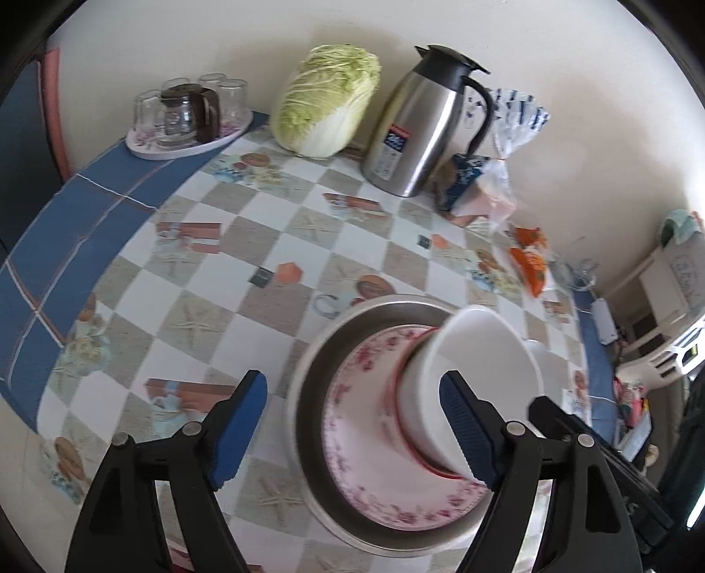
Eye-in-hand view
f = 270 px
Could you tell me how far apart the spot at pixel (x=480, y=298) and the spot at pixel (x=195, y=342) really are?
0.378 m
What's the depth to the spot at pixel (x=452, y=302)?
0.352 m
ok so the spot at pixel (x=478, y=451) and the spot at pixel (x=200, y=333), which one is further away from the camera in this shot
the spot at pixel (x=200, y=333)
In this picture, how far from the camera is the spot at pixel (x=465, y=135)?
0.420 m
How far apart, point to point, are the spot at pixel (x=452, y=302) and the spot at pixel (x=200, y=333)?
0.311 m
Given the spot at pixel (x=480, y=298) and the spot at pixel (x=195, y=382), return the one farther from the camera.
the spot at pixel (x=480, y=298)
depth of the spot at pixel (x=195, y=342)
0.228 m
